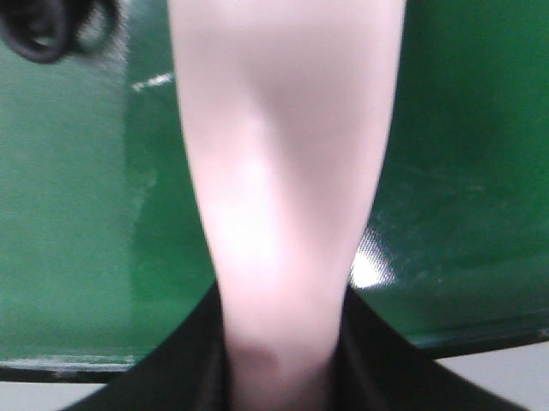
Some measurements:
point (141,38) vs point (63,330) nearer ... point (141,38)
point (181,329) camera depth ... 9.2 cm
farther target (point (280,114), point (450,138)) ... point (450,138)
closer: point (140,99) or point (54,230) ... point (140,99)
